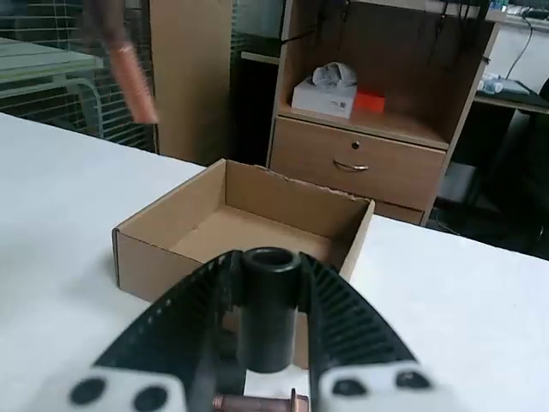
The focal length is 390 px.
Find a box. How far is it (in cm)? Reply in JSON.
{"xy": [235, 205], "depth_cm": 40.1}
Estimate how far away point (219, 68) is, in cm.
147.9
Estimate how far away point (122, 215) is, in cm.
36.7
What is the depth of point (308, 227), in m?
0.38
